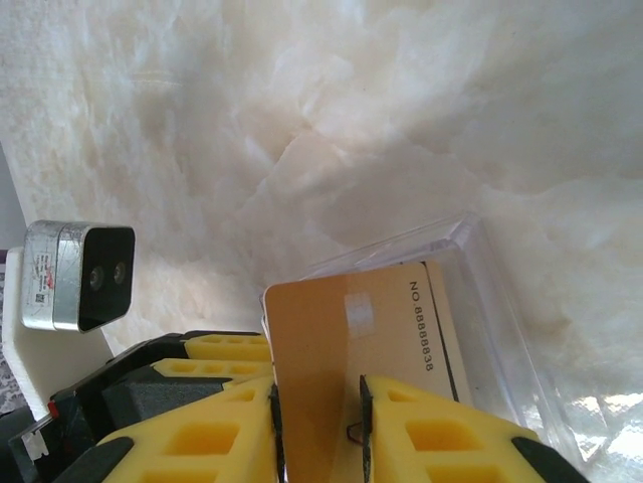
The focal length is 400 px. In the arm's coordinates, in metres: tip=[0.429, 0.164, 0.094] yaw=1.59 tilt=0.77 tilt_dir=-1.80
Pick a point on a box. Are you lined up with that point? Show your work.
Box: at (482, 292)
Going straight down, the gripper lands at: (324, 395)
Offset right in the image ≈ 0.005 m
Offset up in the image ≈ 0.003 m
Image right, in the arm's axes = (cos(yaw), sin(yaw)) = (cos(1.59), sin(1.59)) = (-0.019, 1.000)
Image up, in the arm's axes = (-sin(yaw), cos(yaw)) = (-1.000, -0.019)
Move = offset right · image right + offset up · image up = 0.005 · (-0.019, 1.000) + 0.003 · (-1.000, -0.019) = (-0.003, 0.005) m
New position = tip + move = (0.429, 0.164) + (-0.003, 0.005) = (0.426, 0.169) m
Distance to move = √((-0.003)² + 0.005²) = 0.006 m
Lined up (within 0.02 m)? 0.006 < 0.02, so yes
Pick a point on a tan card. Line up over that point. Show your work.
Tan card: at (352, 332)
Going straight down, the gripper lands at: (324, 395)
Offset right in the image ≈ 0.000 m
Offset up in the image ≈ 0.013 m
Image right, in the arm's axes = (cos(yaw), sin(yaw)) = (cos(1.59), sin(1.59)) = (-0.019, 1.000)
Image up, in the arm's axes = (-sin(yaw), cos(yaw)) = (-1.000, -0.019)
Move = offset right · image right + offset up · image up = 0.000 · (-0.019, 1.000) + 0.013 · (-1.000, -0.019) = (-0.013, 0.000) m
New position = tip + move = (0.429, 0.164) + (-0.013, 0.000) = (0.416, 0.164) m
Distance to move = √((-0.013)² + 0.000²) = 0.013 m
Already lined up (within 0.02 m)? 0.013 < 0.02, so yes
